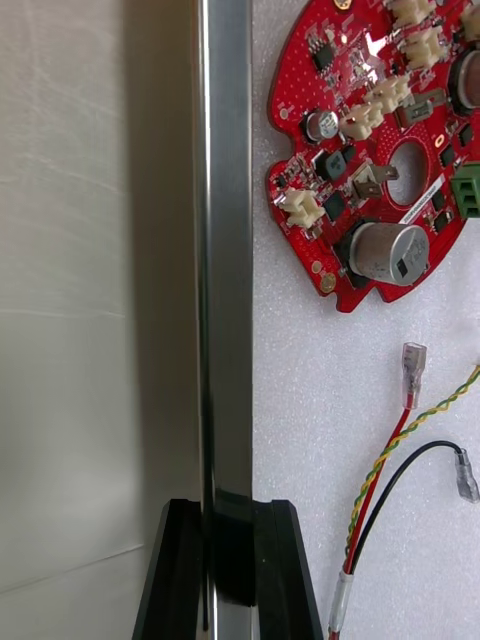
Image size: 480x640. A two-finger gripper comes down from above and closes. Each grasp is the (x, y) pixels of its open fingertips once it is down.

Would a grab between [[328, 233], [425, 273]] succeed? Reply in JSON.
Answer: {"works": true}

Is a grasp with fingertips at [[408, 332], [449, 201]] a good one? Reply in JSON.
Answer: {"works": false, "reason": "misses"}

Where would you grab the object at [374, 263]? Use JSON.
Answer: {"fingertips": [[371, 307], [391, 194]]}

